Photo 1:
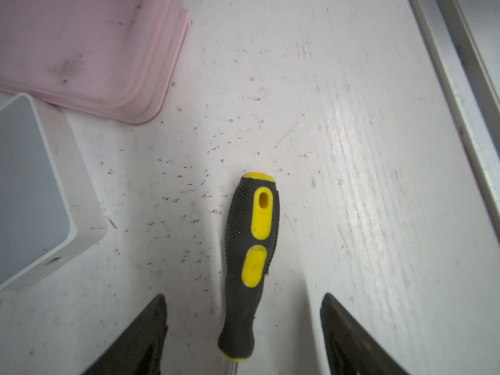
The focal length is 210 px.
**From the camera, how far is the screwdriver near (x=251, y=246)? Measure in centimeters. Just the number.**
9.8

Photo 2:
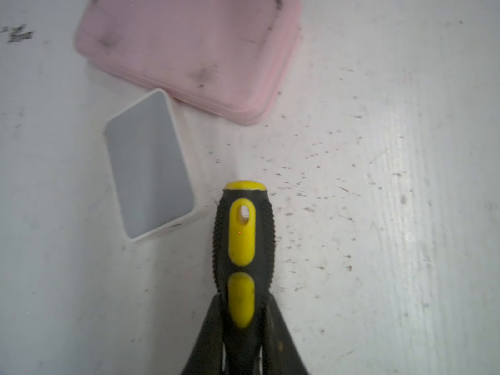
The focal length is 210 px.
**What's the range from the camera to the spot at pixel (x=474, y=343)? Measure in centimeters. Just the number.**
12.3

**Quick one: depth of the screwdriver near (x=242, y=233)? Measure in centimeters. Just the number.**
7.7

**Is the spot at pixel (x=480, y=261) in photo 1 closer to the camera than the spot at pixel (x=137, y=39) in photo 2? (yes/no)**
Yes.

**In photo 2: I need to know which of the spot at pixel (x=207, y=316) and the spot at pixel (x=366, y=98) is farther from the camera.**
spot at pixel (x=366, y=98)

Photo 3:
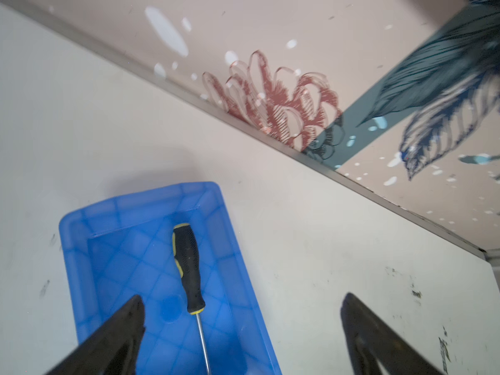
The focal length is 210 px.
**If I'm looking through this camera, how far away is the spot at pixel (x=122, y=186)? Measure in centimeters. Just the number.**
23.0

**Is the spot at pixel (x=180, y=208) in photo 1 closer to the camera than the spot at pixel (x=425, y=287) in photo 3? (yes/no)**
Yes.

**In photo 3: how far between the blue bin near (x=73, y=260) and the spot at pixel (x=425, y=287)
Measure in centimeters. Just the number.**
55.3

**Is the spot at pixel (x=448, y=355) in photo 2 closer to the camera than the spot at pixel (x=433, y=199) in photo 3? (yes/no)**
Yes.

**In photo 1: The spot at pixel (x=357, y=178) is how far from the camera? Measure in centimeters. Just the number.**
11.8

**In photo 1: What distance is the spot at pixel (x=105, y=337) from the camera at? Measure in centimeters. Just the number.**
12.5

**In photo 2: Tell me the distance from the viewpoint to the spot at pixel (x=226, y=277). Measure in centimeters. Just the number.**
7.8

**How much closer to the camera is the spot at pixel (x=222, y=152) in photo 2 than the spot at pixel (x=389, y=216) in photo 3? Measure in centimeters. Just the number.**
27.3

